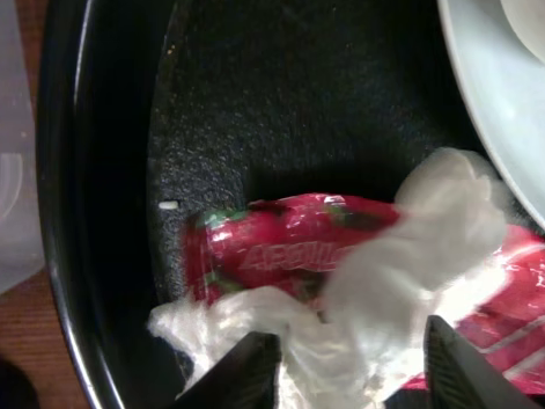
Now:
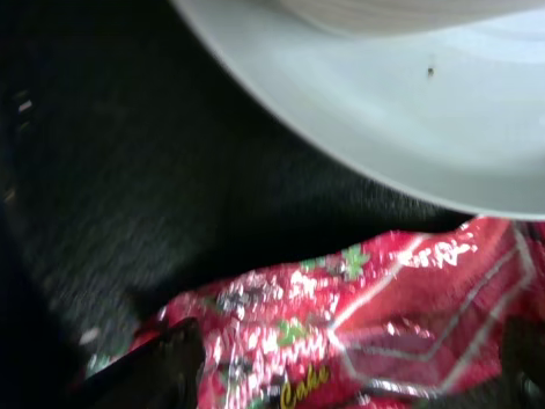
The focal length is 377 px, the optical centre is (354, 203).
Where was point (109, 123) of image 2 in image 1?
[288, 30]
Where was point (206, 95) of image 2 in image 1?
[382, 48]
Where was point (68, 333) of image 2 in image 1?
[151, 192]
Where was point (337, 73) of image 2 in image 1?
[505, 84]
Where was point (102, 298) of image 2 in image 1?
[197, 177]
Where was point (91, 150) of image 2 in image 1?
[260, 46]
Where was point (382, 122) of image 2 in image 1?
[522, 143]
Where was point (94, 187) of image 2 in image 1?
[244, 78]
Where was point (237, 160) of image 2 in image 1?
[378, 115]
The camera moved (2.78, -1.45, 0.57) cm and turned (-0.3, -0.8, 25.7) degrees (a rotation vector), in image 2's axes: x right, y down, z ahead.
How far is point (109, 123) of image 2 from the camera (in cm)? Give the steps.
Match in image 1: (288, 30)
Lens distortion: small
With the camera's turn undone = (288, 30) rotated by (0.3, 0.8, -25.7) degrees = (224, 73)
Shift in x = 224 - 109 = 115 px
Pixels from centre = 224 - 354 = -130 px
Depth = (focal length × move right - pixels from centre × move ahead) / shift = (377 × 2.78 - (-130) × 0.57) / 115 = (1048.06 - (-74.1)) / 115 = 1122.16 / 115 = 9.8 cm
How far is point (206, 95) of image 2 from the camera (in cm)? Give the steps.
Match in image 1: (382, 48)
Lens distortion: small
With the camera's turn undone = (382, 48) rotated by (0.3, 0.8, -25.7) degrees = (317, 48)
Shift in x = 317 - 206 = 111 px
Pixels from centre = 317 - 354 = -37 px
Depth = (focal length × move right - pixels from centre × move ahead) / shift = (377 × 2.78 - (-37) × 0.57) / 111 = (1048.06 - (-21.09)) / 111 = 1069.15 / 111 = 9.6 cm
